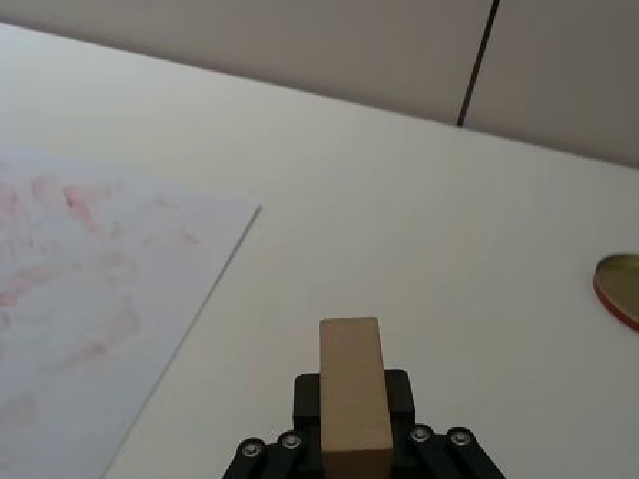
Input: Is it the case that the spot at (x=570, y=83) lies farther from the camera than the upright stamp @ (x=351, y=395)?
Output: Yes.
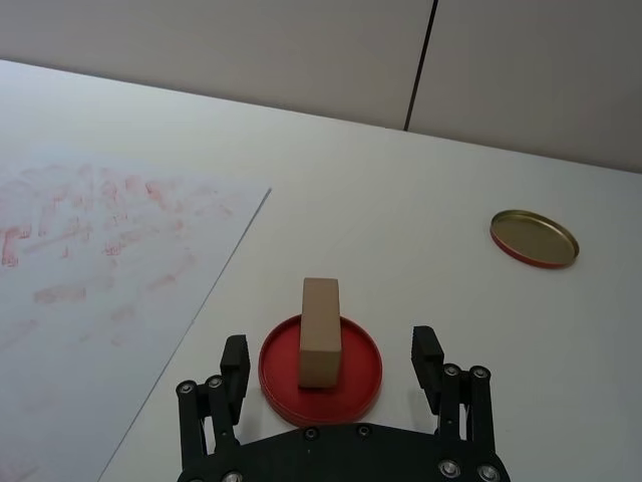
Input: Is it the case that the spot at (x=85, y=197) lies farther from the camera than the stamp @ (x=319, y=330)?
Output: Yes.
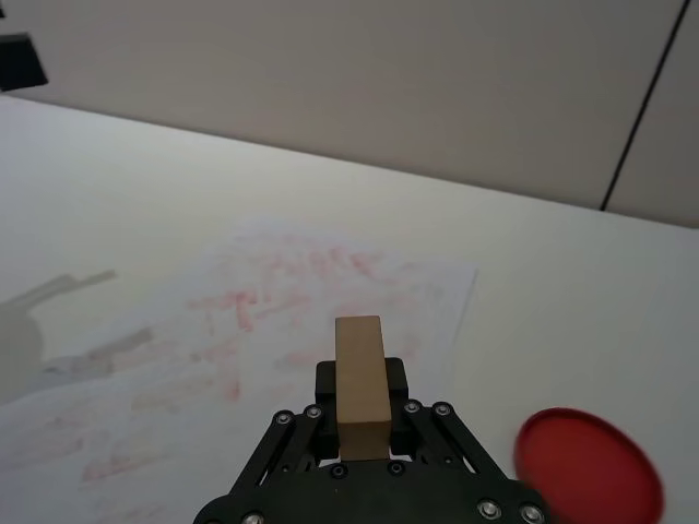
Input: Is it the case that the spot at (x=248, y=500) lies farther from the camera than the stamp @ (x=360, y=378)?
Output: No.
